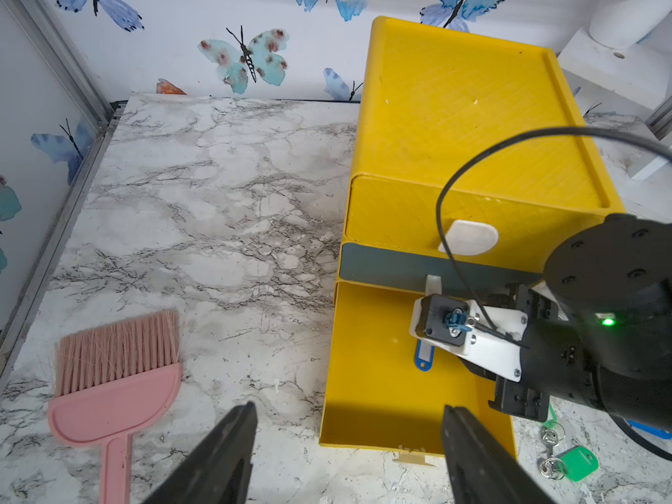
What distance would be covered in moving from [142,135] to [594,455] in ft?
2.475

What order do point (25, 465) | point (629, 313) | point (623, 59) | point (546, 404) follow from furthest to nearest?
point (623, 59)
point (25, 465)
point (546, 404)
point (629, 313)

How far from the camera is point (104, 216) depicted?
1.353ft

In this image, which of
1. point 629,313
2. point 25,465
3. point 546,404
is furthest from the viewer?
point 25,465

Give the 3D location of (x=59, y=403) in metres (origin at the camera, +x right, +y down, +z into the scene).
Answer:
(-0.278, 0.143, 0.295)

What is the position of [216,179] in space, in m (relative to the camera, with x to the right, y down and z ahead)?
(-0.188, -0.108, 0.458)

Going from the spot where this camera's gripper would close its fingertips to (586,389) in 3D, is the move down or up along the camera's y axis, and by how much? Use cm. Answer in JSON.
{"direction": "down", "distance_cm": 2.6}

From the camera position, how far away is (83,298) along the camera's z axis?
0.354 m

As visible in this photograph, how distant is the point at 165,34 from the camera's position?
0.471 m

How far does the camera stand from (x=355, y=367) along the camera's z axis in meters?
0.331

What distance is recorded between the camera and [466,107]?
22.1 centimetres

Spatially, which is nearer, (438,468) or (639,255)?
(639,255)

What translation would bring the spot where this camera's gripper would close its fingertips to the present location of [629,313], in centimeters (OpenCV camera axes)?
(12.3, -2.7, 2.2)

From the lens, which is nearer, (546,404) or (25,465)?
(546,404)

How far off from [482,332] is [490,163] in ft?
0.368

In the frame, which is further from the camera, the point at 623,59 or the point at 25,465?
the point at 623,59

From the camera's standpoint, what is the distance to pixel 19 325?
13.34 inches

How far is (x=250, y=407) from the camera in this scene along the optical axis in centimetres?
9.6

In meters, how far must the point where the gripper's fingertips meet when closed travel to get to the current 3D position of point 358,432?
0.244

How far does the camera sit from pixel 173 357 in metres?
0.324

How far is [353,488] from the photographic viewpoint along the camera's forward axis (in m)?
0.278

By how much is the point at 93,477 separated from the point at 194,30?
1.867ft

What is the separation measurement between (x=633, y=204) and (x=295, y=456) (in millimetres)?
651

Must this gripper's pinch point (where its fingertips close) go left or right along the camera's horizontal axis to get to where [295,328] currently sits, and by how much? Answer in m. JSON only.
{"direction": "left", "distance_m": 0.053}

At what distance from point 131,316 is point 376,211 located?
32.5 centimetres

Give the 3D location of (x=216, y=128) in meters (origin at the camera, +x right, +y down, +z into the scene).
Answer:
(-0.209, -0.205, 0.514)

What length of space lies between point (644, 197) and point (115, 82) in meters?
0.958
